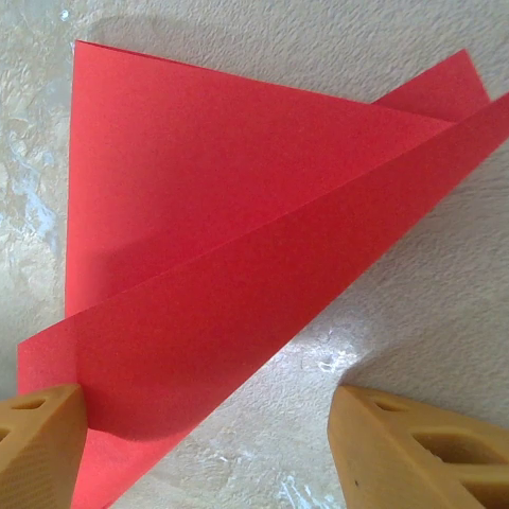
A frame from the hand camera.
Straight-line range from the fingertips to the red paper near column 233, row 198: 0.046 m.
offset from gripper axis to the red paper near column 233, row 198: Right: 0.004 m / up: 0.044 m.
